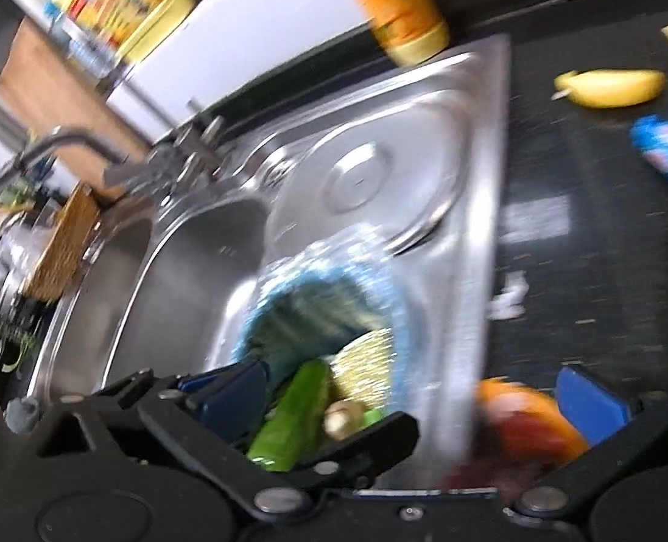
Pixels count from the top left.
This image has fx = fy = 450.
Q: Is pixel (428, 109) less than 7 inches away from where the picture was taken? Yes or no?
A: No
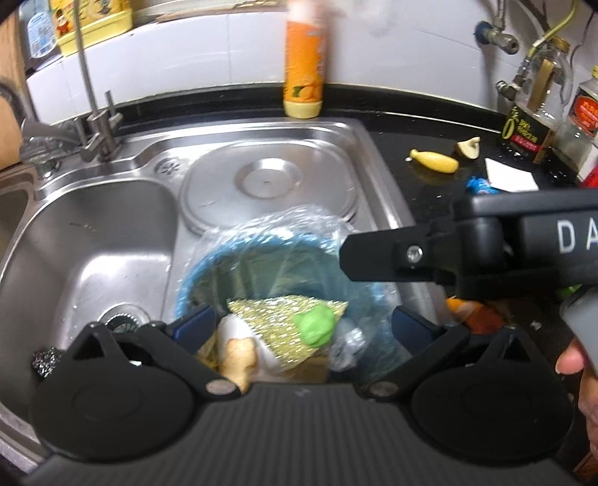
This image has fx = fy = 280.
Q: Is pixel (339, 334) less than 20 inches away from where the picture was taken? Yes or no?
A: Yes
